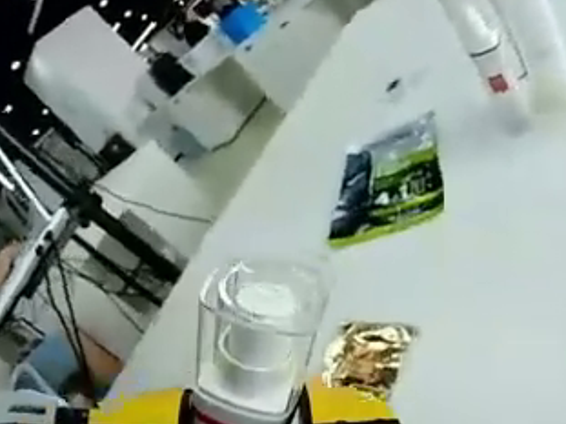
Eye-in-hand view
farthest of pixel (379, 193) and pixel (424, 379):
pixel (379, 193)
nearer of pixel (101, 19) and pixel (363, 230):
pixel (363, 230)
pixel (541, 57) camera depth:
24cm
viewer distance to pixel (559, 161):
24cm
